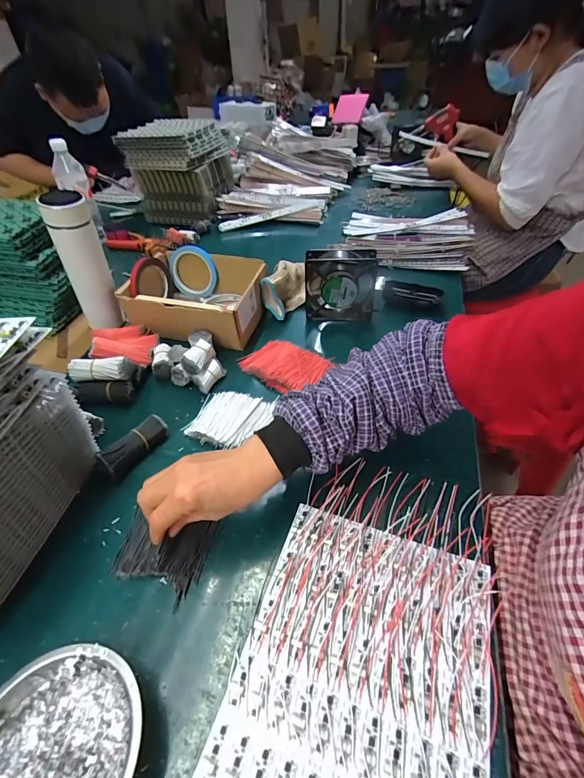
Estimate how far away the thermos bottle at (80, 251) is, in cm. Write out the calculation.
Endpoints: (57, 189), (109, 328)
Actual span ≈ 24.6 cm
Apparent span = √((109 - 57)² + (328 - 189)²) = 148 px
Focal length ≈ 350 px
Depth = focal length × actual span / apparent span = 350 × 24.6 / 148 = 58.2 cm
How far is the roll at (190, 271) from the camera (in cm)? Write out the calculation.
Endpoints: (193, 245), (193, 299)
Actual span ≈ 10.5 cm
Apparent span = 299 - 245 = 54 px
Depth = focal length × actual span / apparent span = 350 × 10.5 / 54 = 68.1 cm
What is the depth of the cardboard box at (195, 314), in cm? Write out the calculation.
Endpoints: (116, 290), (263, 309)
Actual span ≈ 26.7 cm
Apparent span = √((263 - 116)² + (309 - 290)²) = 148 px
Depth = focal length × actual span / apparent span = 350 × 26.7 / 148 = 63.1 cm
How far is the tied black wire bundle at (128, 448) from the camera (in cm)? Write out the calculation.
Endpoints: (103, 472), (162, 419)
Actual span ≈ 10.1 cm
Apparent span = √((162 - 103)² + (472 - 419)²) = 79 px
Depth = focal length × actual span / apparent span = 350 × 10.1 / 79 = 44.7 cm
